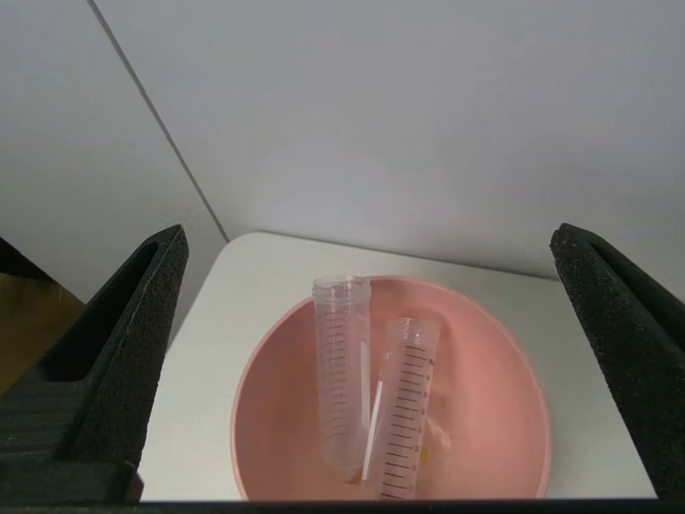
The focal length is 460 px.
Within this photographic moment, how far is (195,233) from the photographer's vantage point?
43.4 cm

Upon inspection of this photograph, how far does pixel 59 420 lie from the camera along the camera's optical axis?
0.07m

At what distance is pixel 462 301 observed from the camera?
250 millimetres

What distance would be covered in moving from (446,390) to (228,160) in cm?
21.0

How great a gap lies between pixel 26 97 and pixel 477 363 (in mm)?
361

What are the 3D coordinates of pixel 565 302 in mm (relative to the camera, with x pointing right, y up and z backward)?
(154, -31, -319)

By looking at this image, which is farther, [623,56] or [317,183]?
[317,183]

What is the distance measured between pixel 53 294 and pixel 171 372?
136.5 cm

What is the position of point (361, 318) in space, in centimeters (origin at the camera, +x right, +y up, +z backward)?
(1.1, -3.7, -28.0)

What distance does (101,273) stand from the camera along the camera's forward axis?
0.62m

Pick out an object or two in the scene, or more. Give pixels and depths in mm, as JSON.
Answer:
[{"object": "bowl", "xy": [497, 400], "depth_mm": 246}]

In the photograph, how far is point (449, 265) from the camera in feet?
1.15

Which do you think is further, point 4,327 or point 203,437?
point 4,327

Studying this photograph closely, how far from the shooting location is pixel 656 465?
3.22 inches

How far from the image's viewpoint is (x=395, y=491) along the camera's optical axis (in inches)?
9.45

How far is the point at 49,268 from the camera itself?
67.4 centimetres

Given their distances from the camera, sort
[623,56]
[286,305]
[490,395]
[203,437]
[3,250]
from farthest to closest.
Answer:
[3,250] → [286,305] → [203,437] → [490,395] → [623,56]

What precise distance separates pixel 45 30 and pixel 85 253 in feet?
1.17
